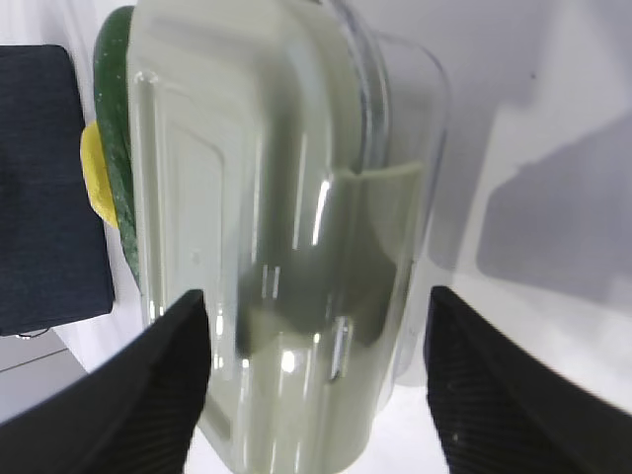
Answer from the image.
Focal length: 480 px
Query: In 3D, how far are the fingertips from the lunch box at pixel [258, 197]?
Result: 3.8 cm
